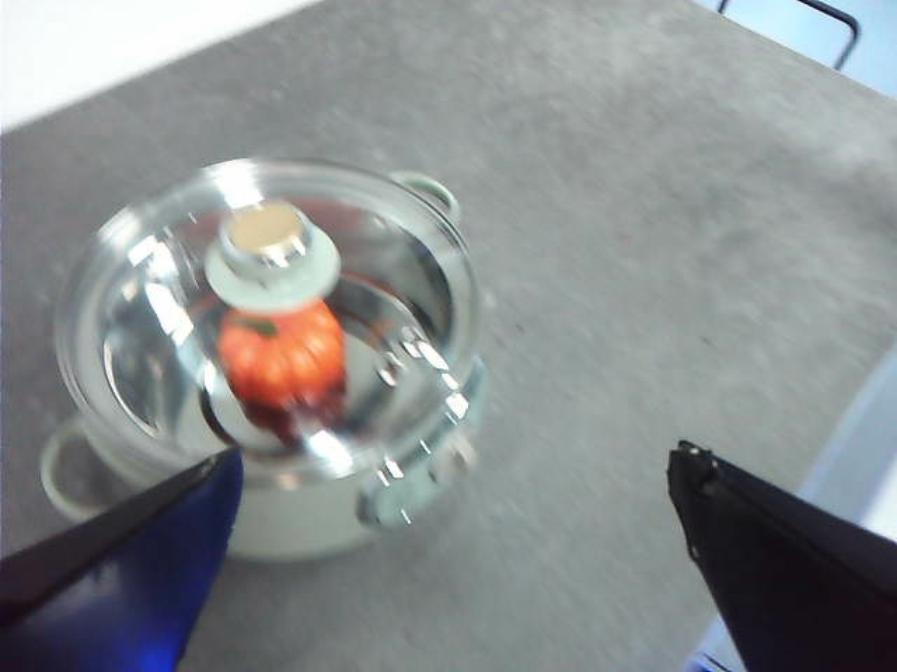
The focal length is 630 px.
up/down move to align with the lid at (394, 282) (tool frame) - 5.5 centimetres down
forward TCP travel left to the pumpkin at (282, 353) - 25.1 centimetres
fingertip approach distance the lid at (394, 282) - 33.9 centimetres
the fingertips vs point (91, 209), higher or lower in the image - Lower
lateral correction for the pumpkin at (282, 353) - Left
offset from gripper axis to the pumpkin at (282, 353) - 10.9 centimetres to the left; 7.6 centimetres down
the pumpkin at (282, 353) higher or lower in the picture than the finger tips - Higher
